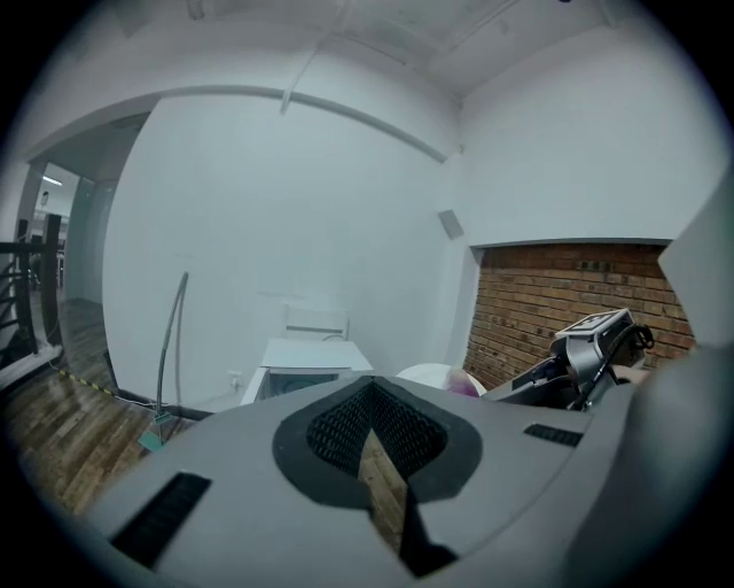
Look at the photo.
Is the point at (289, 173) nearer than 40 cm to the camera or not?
No.
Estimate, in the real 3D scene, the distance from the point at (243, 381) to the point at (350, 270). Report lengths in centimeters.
90.4
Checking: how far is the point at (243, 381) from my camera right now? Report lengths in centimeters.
80.3
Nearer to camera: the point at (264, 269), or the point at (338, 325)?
point at (264, 269)
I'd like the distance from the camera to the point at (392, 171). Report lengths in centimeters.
100.6
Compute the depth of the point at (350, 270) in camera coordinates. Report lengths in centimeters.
97.9
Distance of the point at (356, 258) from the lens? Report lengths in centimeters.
98.4
